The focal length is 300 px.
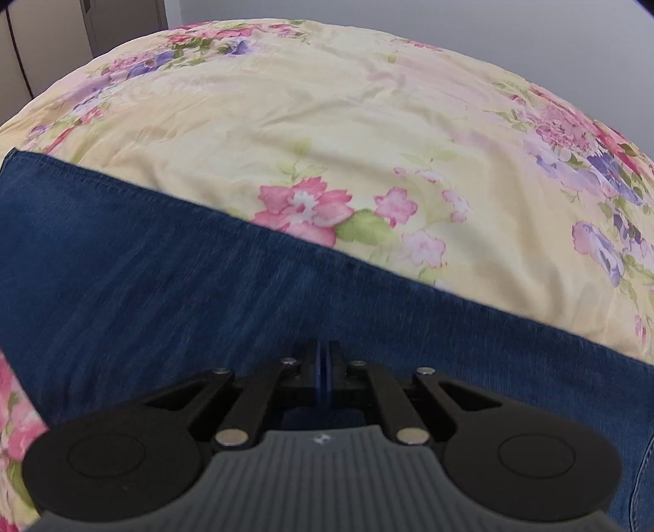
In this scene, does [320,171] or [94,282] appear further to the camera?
[320,171]

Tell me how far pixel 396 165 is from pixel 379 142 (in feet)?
0.116

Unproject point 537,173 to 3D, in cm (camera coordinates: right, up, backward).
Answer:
(22.5, 10.0, -26.3)

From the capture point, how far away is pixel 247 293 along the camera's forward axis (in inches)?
7.07

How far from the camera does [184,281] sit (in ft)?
0.600

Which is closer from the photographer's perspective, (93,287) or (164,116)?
(93,287)

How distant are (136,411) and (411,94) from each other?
41.4cm

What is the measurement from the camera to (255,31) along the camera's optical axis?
519 millimetres

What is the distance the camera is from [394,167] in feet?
0.821

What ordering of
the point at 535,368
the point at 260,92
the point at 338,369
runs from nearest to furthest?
the point at 338,369
the point at 535,368
the point at 260,92

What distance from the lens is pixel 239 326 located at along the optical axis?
16.7 centimetres

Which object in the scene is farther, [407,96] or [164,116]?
[407,96]

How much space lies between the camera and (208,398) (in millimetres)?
70

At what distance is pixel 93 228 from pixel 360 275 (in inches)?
8.77

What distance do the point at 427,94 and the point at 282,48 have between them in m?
0.271

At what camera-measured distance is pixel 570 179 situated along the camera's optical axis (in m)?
0.267

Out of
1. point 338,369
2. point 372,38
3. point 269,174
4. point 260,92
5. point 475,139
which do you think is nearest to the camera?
point 338,369

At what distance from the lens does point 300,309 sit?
0.175m

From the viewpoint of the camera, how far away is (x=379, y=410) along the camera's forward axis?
0.068 m

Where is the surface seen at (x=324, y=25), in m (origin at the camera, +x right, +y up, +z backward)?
(-0.004, 0.583, -0.580)

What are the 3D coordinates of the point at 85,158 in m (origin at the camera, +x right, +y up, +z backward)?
(-0.274, 0.125, -0.256)

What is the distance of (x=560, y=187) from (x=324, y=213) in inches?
10.26

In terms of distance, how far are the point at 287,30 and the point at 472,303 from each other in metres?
0.694
